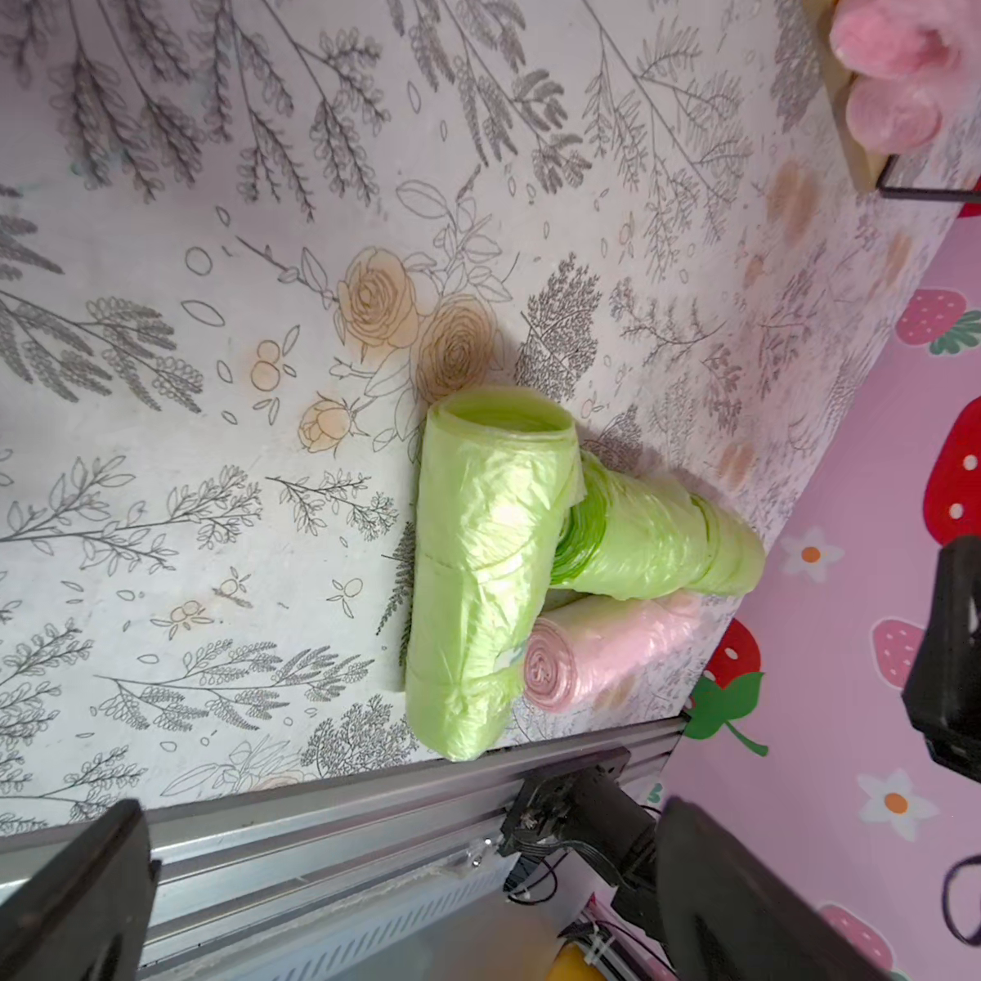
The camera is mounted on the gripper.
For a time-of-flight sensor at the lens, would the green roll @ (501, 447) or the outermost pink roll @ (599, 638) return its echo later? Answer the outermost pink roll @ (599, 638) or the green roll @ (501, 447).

The outermost pink roll.

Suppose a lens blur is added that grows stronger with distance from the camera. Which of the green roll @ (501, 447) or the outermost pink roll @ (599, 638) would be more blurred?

The outermost pink roll.

